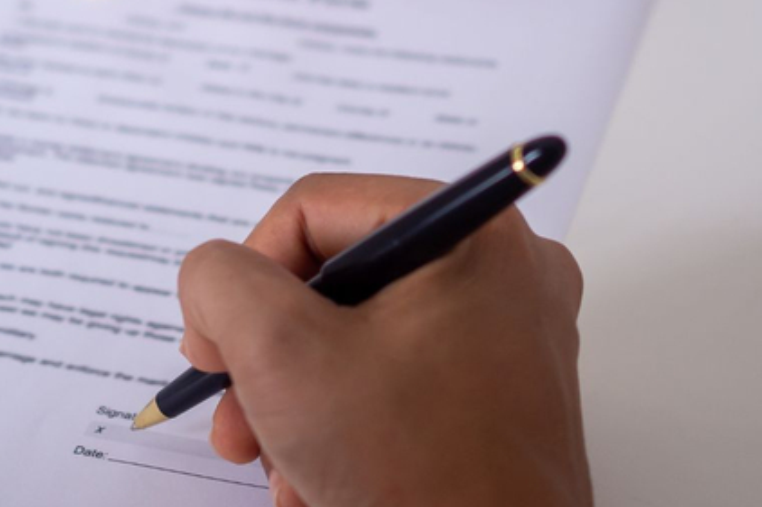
Tell me the width of the black pen @ x=396, y=251 in the real world.
Approximately 14 mm.

How far back from the lens is the black pen @ x=396, y=251?
Approximately 474 mm.

